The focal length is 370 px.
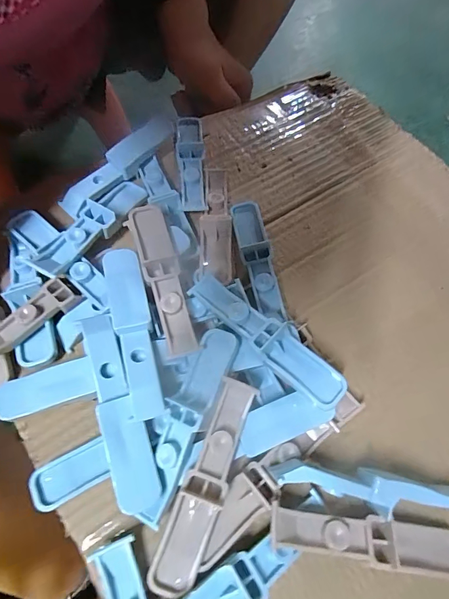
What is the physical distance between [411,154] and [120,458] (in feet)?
1.02

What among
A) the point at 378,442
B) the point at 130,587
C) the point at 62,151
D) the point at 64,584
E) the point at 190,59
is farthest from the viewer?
the point at 62,151

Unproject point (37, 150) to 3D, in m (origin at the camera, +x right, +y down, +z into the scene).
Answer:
(-0.348, -0.276, 0.678)

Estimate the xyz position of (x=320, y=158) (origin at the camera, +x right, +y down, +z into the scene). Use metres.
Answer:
(0.079, -0.115, 0.298)

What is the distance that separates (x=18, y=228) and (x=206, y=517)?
20.6 cm

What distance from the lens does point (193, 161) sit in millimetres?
270

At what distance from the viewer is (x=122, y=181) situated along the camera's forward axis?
0.869 ft

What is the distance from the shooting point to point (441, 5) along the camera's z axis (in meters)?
1.61

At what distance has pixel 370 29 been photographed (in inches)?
69.30

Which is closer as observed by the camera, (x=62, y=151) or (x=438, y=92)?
(x=62, y=151)

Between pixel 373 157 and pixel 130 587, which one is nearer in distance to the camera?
pixel 130 587

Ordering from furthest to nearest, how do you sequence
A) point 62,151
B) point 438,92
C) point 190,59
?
point 438,92, point 62,151, point 190,59

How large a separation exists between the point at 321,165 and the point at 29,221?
222 millimetres

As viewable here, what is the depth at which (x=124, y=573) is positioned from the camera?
0.17 m

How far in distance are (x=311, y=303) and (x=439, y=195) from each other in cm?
14.7

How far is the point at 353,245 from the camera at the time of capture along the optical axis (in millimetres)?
260

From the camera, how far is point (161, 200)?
10.00 inches

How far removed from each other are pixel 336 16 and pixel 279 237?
2.15m

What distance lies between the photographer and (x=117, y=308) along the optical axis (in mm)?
200

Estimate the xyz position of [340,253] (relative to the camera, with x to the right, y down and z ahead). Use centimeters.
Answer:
(8.1, -3.3, 25.7)

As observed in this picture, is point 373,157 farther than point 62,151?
No

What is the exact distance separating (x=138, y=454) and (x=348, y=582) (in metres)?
0.15

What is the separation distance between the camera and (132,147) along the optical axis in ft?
0.88
